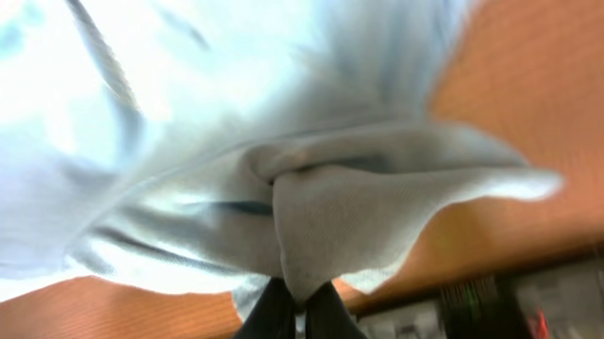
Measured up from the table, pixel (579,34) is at 0 cm.
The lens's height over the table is 22 cm.
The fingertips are 15 cm off the table.
